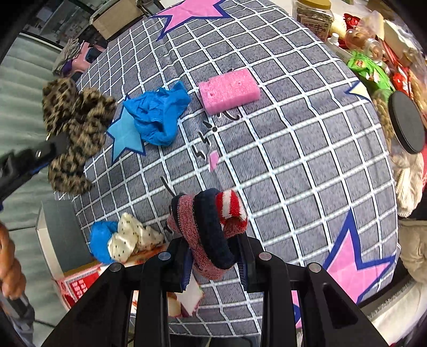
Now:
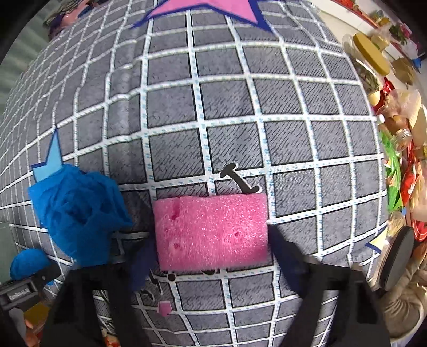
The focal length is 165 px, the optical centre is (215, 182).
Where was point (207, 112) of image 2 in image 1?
[213, 56]
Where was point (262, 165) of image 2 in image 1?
[245, 65]
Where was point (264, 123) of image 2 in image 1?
[239, 51]
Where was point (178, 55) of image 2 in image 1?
[190, 42]
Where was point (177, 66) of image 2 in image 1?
[192, 46]
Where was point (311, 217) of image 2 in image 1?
[284, 78]
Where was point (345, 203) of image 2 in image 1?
[305, 68]
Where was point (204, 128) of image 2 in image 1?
[213, 61]
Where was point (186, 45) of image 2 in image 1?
[192, 38]
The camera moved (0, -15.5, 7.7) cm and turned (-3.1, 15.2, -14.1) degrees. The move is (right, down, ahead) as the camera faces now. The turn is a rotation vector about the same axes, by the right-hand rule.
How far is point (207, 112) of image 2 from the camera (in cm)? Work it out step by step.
Match in image 1: (213, 56)
Lens distortion: too large to triangulate
Depth ≈ 11.1 cm
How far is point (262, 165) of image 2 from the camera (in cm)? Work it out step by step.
Match in image 1: (245, 65)
Lens distortion: too large to triangulate
Depth ≈ 11.1 cm
